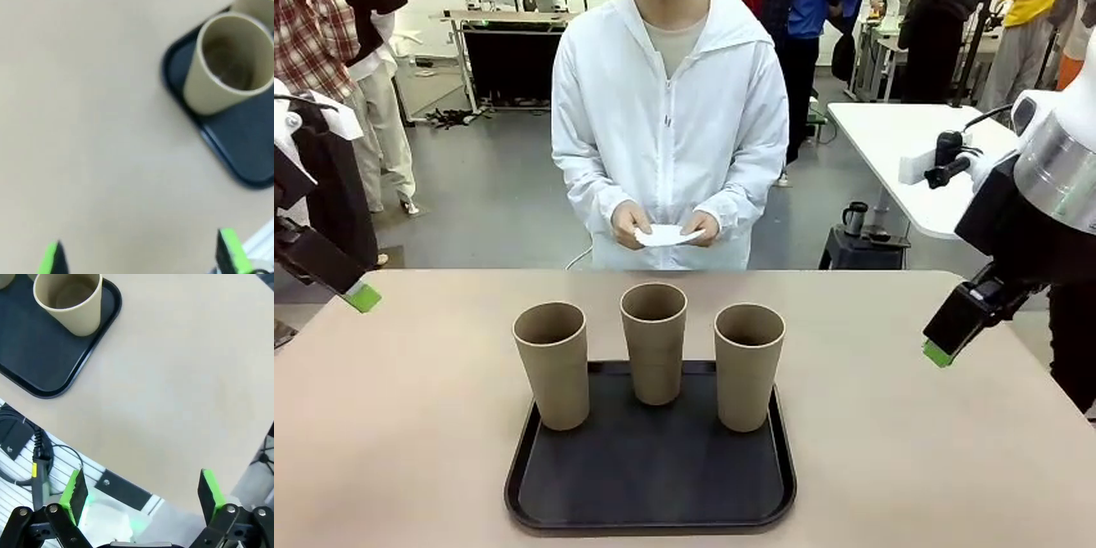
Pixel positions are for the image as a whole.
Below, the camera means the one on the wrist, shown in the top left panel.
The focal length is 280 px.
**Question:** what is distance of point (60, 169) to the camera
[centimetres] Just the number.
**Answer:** 39.4

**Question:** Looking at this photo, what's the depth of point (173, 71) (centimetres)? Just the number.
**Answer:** 40.5

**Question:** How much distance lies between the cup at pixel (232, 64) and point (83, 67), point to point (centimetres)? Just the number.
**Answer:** 22.0

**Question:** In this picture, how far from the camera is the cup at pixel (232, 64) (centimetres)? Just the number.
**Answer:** 37.5

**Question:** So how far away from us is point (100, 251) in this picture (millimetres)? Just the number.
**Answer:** 383

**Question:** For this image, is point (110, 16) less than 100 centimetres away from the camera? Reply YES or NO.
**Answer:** YES.

